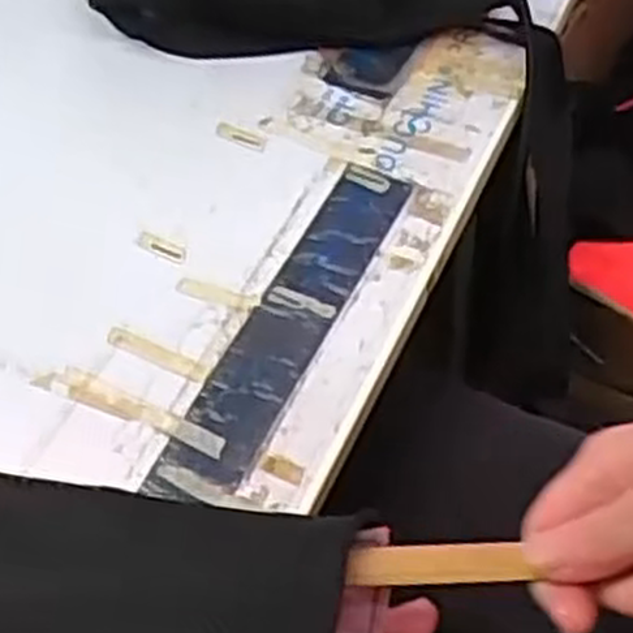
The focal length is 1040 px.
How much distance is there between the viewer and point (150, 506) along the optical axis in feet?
1.417

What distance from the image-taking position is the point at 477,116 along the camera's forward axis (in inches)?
22.66

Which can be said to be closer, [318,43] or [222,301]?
[222,301]

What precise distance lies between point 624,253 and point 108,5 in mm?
391

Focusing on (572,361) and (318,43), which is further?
(572,361)

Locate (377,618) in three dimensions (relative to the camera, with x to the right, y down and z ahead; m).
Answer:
(0.024, 0.119, 0.423)

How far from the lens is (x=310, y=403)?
0.483 metres

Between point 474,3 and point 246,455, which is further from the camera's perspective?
point 474,3

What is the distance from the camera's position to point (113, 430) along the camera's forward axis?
486 mm

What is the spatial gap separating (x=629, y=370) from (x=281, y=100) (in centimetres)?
30.7

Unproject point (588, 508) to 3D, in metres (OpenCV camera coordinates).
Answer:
(0.098, 0.069, 0.377)

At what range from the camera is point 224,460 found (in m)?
0.472

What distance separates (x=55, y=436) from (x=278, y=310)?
11.8cm

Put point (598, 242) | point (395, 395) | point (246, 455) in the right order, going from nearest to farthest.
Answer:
point (246, 455) → point (395, 395) → point (598, 242)

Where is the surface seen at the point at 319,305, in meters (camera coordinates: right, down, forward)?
(0.002, -0.006, 0.510)

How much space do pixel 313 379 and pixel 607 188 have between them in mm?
358

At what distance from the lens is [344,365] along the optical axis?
0.493 meters

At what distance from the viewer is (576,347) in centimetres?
75.5

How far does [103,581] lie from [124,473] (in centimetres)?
7.4

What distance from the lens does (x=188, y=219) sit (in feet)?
1.800

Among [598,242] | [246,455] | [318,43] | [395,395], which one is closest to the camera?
[246,455]

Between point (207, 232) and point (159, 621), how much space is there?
21.2 centimetres

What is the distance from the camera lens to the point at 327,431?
475 millimetres
